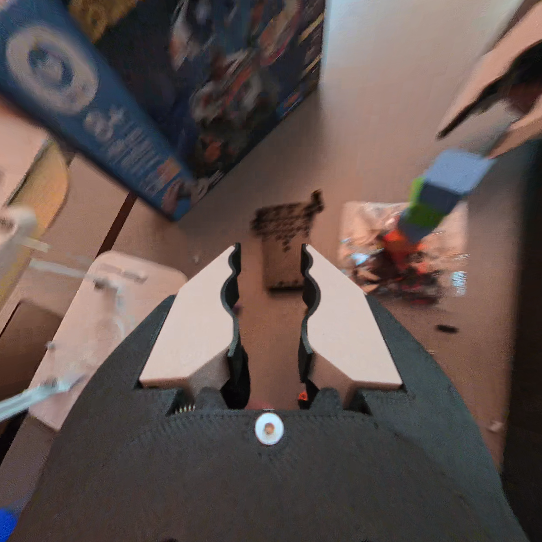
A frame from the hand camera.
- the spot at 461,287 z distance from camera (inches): 9.4
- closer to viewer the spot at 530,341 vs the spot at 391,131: spot at 530,341
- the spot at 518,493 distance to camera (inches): 7.1
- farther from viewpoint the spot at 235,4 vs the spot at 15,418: spot at 15,418
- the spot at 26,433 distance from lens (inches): 11.3
